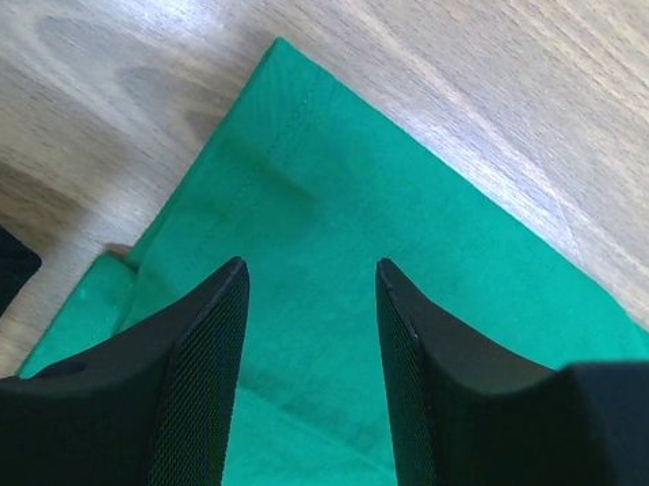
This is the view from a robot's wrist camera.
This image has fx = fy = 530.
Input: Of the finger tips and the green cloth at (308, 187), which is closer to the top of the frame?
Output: The green cloth at (308, 187).
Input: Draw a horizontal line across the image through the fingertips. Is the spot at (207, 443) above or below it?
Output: Below.
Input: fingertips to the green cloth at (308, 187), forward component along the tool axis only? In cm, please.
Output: 3.7 cm.
